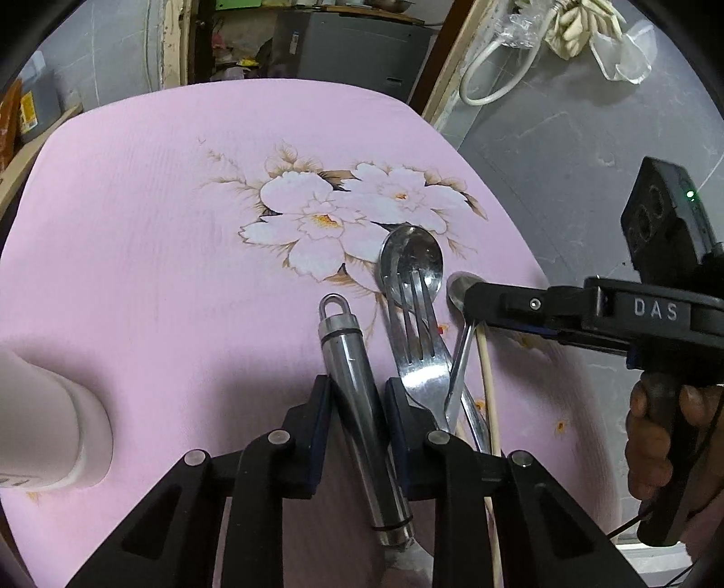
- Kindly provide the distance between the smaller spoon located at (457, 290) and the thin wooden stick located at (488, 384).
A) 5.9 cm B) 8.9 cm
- A) 5.9 cm
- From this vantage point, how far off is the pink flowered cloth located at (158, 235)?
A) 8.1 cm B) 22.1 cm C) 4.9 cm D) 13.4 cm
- D) 13.4 cm
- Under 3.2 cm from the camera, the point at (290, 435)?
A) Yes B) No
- B) No
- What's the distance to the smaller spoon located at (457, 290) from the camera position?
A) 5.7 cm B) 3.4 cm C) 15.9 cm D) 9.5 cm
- C) 15.9 cm
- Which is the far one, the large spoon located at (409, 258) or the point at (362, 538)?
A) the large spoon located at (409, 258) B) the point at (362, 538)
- A) the large spoon located at (409, 258)
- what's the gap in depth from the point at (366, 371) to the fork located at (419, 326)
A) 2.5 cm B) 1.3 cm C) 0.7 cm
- A) 2.5 cm
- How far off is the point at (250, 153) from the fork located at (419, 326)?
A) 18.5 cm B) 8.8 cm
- A) 18.5 cm
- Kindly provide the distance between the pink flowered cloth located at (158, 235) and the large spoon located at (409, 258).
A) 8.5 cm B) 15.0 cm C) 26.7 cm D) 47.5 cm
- B) 15.0 cm
